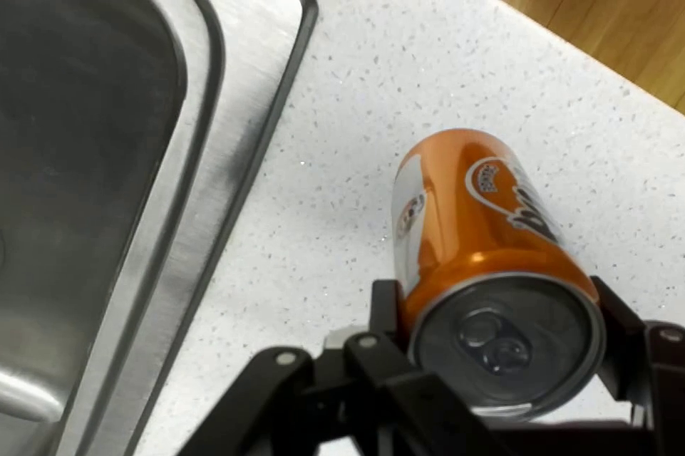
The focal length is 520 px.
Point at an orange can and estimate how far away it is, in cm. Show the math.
Pixel: (498, 311)
Opposite edges: (402, 326), (557, 232)
Apparent size = √((557 - 402)² + (326 - 232)²) = 181 px
Actual size ≈ 5.0 cm
Depth = focal length × actual size / apparent size = 520 × 5.0 / 181 = 14.4 cm
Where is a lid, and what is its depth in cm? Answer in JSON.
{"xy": [508, 337], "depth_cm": 14.1}
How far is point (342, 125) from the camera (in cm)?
28.8
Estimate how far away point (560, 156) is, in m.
0.300
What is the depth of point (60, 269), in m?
0.456
